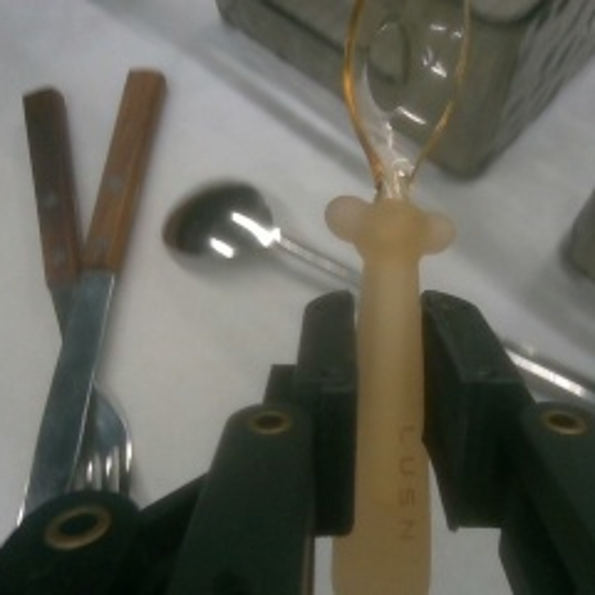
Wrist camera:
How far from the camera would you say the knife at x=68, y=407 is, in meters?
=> It's 0.182 meters away.
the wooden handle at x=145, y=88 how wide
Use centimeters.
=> It's about 1.6 centimeters across.
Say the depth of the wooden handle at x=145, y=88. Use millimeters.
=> Close to 231 millimeters.
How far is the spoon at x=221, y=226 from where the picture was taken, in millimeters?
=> The depth is 207 millimeters.
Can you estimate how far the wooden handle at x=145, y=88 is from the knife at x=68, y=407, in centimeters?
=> Somewhere around 13.7 centimeters.
